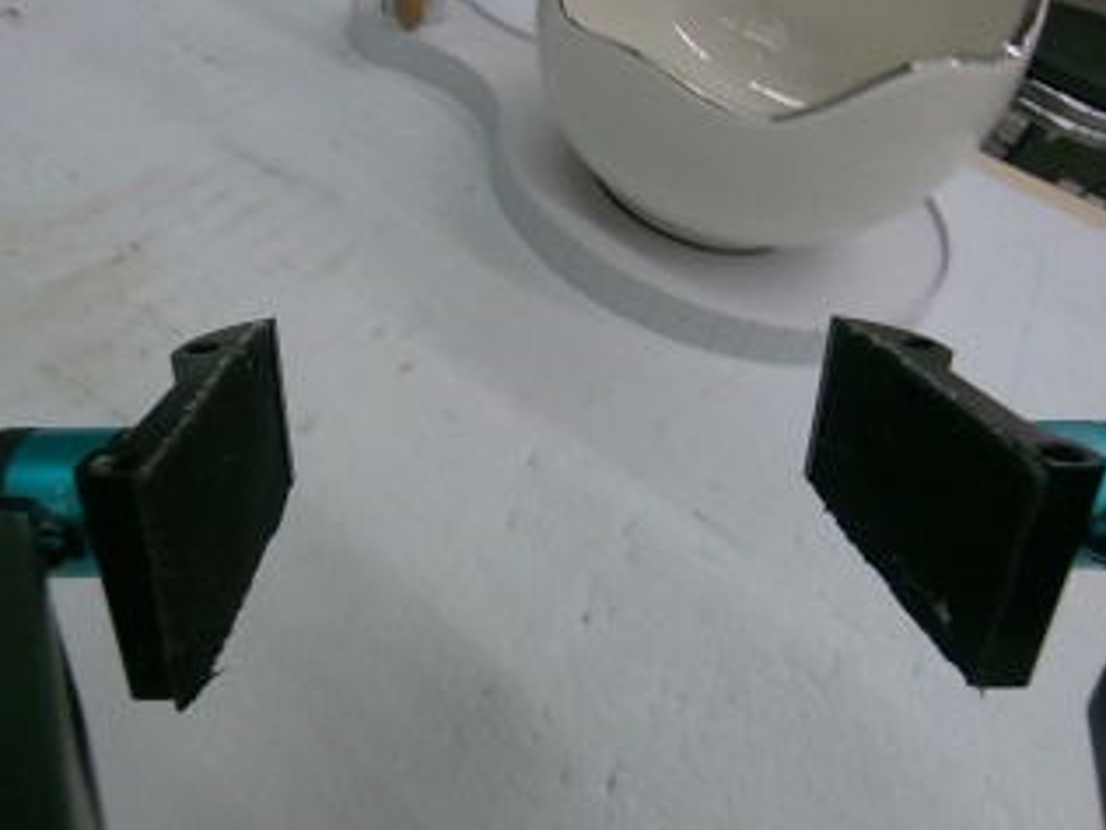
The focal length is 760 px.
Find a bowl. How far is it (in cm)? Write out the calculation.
Pixel: (806, 152)
Endpoints: (558, 119), (995, 119)
Size in the image = 995 − 558 = 437 px
Actual size ≈ 11.6 cm
Distance = focal length × actual size / size in the image = 760 × 11.6 / 437 = 20.2 cm
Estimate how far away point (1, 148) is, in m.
0.230
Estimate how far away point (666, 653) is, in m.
0.163
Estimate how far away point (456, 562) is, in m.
0.168
